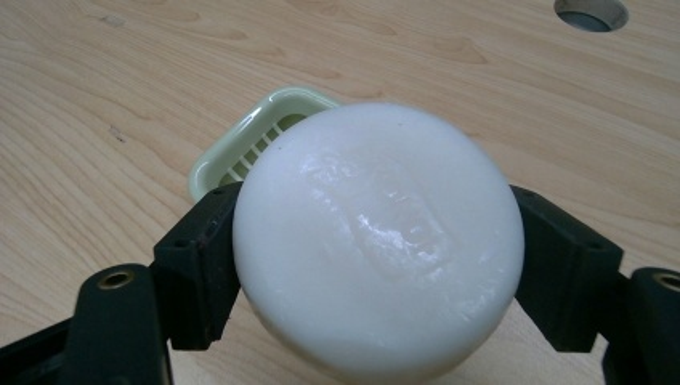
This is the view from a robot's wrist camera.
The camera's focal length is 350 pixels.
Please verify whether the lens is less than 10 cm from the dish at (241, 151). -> no
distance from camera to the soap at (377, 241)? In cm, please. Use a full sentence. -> Looking through the camera, the soap at (377, 241) is about 7.0 cm away.
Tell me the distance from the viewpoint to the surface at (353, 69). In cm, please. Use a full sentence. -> From the lens, the surface at (353, 69) is about 23.8 cm away.
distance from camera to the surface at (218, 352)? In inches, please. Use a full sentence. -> The surface at (218, 352) sits 6.1 in from the camera.
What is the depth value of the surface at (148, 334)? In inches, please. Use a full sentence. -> Looking through the camera, the surface at (148, 334) is about 2.1 in away.
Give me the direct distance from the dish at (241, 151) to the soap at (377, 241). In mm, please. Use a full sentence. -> The direct distance between the dish at (241, 151) and the soap at (377, 241) works out to 126 mm.
